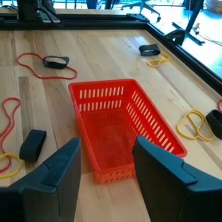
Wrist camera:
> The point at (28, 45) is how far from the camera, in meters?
0.47 meters
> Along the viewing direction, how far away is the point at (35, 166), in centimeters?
25 centimeters
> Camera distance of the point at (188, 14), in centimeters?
381 centimeters
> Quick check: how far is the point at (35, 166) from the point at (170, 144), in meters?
0.17 meters
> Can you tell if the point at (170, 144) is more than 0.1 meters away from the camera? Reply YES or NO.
YES
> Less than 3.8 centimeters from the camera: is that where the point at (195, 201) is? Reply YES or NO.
NO
